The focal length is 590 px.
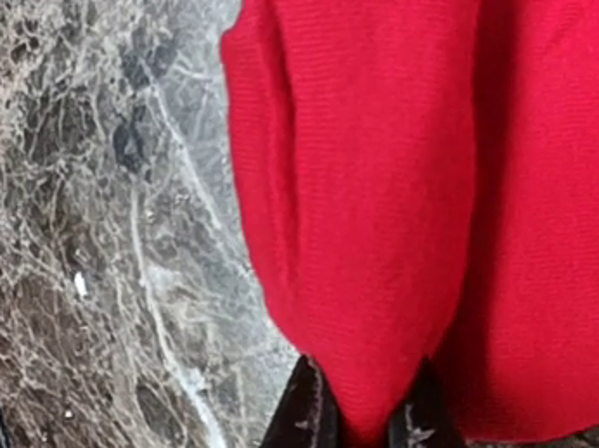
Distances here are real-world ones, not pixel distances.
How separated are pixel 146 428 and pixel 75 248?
4.2cm

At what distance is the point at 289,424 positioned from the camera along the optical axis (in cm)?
6.4

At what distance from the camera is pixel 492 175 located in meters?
0.080

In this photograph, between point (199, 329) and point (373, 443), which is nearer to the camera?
point (373, 443)

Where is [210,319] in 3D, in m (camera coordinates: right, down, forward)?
(-0.017, 0.018, 0.112)

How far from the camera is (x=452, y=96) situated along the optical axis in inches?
2.82

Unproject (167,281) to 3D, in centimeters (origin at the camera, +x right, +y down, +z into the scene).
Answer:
(-2.6, 1.1, 11.4)

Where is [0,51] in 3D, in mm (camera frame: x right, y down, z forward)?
(-72, -40, 126)

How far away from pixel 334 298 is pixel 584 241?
0.037m

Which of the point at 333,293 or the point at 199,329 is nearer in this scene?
the point at 333,293

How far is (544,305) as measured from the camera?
0.262 ft

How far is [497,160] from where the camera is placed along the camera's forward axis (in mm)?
80

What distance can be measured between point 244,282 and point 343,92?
0.048 metres

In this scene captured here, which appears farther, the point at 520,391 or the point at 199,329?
the point at 199,329

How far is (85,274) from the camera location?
0.401 ft

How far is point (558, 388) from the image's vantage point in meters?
0.081

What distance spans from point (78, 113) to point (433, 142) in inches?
3.14

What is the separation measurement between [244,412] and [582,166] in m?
0.076

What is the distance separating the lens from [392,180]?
0.233 ft

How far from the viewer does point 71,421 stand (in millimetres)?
131
